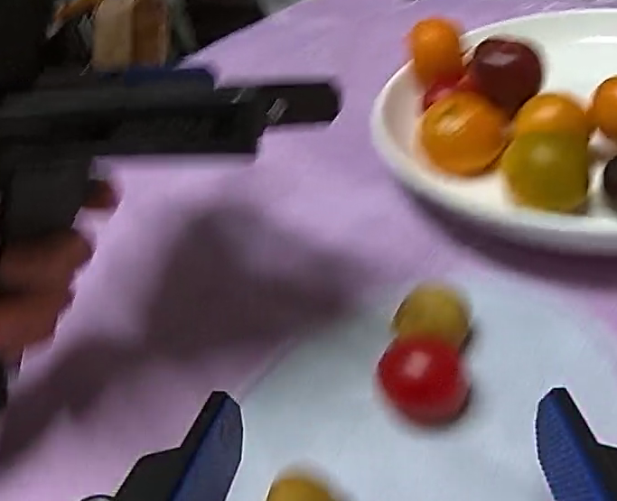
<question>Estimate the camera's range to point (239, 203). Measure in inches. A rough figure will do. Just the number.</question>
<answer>13</answer>
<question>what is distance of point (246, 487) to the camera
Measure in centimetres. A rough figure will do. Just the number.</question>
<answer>18</answer>
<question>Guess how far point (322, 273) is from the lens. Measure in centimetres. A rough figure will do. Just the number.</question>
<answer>26</answer>
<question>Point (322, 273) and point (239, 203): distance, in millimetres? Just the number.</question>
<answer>89</answer>
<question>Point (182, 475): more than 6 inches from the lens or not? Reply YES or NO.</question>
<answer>NO.</answer>
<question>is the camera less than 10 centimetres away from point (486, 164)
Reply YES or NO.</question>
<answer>NO.</answer>
